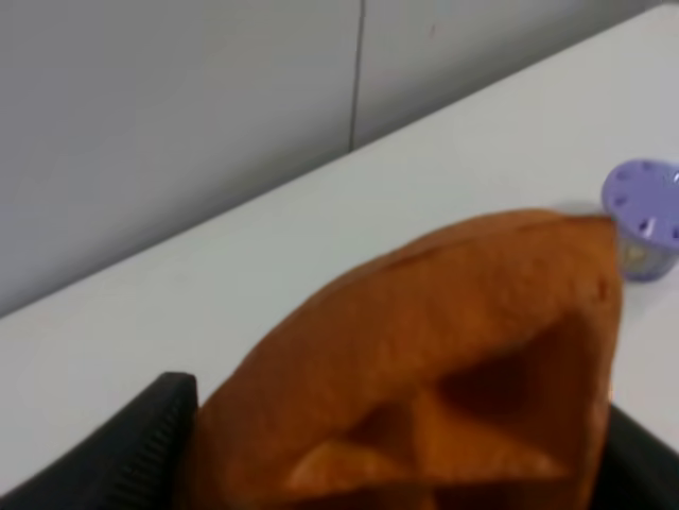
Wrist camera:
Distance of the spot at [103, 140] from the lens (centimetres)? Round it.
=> 40
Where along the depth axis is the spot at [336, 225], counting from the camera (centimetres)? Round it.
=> 50
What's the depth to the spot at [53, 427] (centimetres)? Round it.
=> 39
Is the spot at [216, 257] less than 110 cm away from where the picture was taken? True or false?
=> True.
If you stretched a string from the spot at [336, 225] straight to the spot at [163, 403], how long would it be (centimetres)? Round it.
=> 40
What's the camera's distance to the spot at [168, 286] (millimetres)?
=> 451
